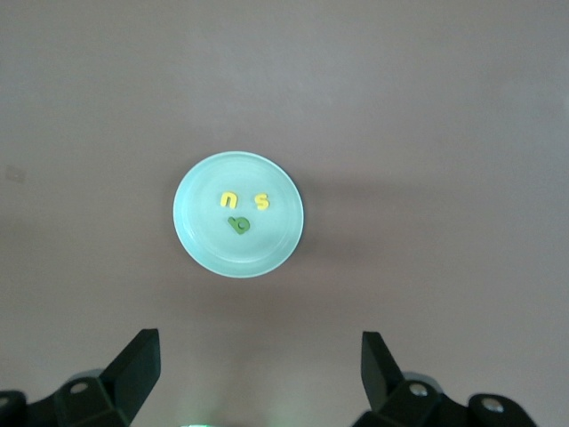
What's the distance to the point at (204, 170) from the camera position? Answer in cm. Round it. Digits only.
52

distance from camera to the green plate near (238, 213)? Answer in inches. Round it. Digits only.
21

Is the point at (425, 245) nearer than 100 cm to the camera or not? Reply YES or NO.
YES

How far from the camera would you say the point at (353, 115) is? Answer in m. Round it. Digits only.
0.51

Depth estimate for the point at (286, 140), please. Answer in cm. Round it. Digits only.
52

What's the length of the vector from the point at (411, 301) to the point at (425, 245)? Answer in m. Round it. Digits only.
0.10

